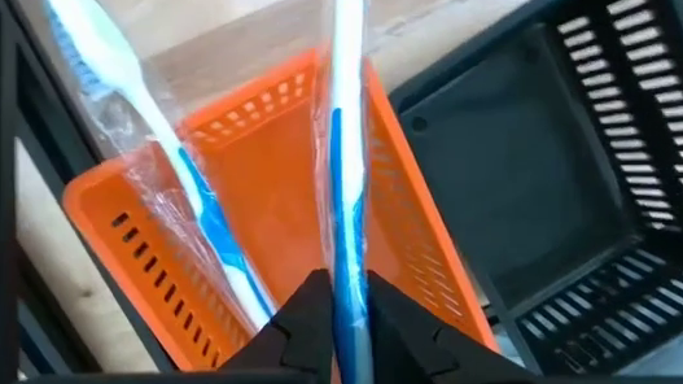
Counting only the direction the gripper points, the orange basket at x=261, y=180 is ahead of the jaw tips by 0.108 m.
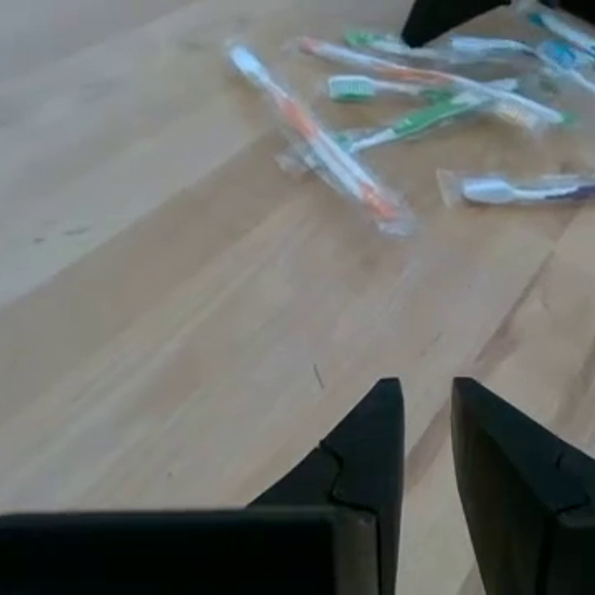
Counting only the direction the gripper points, the toothbrushes at x=504, y=114 is ahead of the jaw tips by 0.320 m.
